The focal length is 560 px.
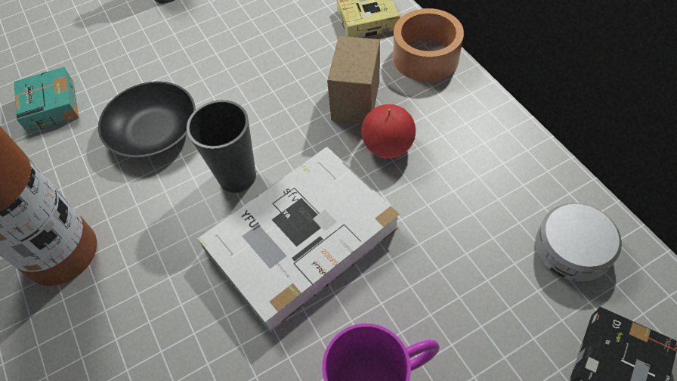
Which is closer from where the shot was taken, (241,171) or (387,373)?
(387,373)

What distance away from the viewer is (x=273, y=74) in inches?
32.08

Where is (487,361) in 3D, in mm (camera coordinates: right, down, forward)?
(154, 177, 579)

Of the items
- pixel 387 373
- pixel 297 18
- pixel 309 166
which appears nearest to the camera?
pixel 387 373

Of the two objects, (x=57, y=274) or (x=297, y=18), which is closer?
(x=57, y=274)

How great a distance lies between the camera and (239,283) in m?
0.60

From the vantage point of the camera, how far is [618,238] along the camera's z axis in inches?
23.89

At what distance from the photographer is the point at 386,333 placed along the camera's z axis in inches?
20.28

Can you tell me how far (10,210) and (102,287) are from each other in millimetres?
153

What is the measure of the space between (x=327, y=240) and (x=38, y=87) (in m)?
0.48

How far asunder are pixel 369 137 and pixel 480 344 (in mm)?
271

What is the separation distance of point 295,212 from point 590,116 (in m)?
0.73

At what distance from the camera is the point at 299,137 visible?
2.461 ft

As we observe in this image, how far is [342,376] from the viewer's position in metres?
0.57

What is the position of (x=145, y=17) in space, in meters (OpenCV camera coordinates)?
(-0.310, -0.278, 0.899)

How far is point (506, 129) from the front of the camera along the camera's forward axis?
0.74 metres

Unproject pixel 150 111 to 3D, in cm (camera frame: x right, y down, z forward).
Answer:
(-26.3, -11.1, 78.4)

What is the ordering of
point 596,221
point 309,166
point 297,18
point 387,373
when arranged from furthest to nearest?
1. point 297,18
2. point 309,166
3. point 596,221
4. point 387,373

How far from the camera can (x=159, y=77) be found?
824 millimetres

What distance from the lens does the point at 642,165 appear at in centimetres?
104.1

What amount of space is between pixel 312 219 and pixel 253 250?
2.96 inches

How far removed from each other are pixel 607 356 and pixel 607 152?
66.7 centimetres

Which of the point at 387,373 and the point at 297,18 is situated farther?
the point at 297,18
